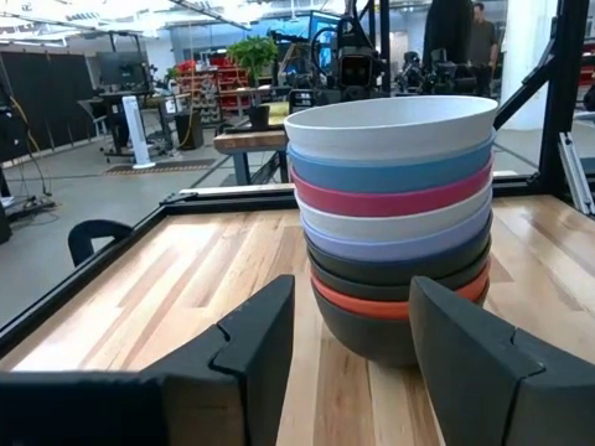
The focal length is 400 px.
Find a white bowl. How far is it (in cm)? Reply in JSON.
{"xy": [389, 129], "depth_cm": 23.1}
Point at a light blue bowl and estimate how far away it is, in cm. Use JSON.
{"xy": [367, 177], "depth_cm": 24.6}
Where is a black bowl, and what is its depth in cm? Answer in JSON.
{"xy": [376, 273], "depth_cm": 27.3}
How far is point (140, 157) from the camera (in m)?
5.771
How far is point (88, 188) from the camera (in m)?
4.778
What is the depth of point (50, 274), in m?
2.659
